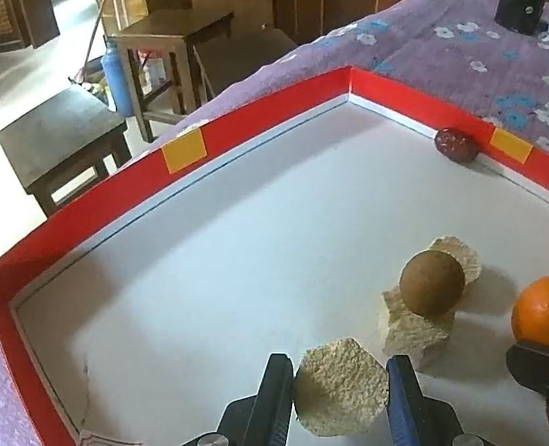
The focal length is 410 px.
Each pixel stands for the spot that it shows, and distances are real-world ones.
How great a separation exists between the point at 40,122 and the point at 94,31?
4.130ft

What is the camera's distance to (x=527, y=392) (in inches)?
4.97

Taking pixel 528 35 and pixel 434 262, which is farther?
pixel 528 35

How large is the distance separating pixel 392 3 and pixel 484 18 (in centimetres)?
97.9

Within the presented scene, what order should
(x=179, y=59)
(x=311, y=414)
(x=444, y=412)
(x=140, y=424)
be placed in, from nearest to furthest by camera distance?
(x=444, y=412)
(x=311, y=414)
(x=140, y=424)
(x=179, y=59)

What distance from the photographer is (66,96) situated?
96.3cm

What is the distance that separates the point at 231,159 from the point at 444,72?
0.219 m

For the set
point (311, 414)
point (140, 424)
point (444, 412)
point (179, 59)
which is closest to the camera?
point (444, 412)

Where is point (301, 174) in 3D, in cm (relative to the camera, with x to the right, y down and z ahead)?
(1.5, -2.7, 22.7)

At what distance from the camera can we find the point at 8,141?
0.862m

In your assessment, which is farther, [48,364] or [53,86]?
[53,86]

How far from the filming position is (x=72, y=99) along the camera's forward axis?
947 millimetres

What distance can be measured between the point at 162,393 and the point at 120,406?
0.018 metres

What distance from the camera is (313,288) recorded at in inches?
6.77

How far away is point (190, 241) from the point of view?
197 mm

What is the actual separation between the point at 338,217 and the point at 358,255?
0.026 metres

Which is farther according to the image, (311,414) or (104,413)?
(104,413)

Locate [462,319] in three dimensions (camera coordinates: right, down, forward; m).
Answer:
(0.078, 0.039, 0.153)

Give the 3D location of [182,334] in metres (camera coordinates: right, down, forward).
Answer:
(-0.039, 0.044, 0.161)

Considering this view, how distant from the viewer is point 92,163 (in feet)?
2.706

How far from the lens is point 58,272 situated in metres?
0.189

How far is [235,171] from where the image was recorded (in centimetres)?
23.1

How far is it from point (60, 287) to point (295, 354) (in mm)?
121
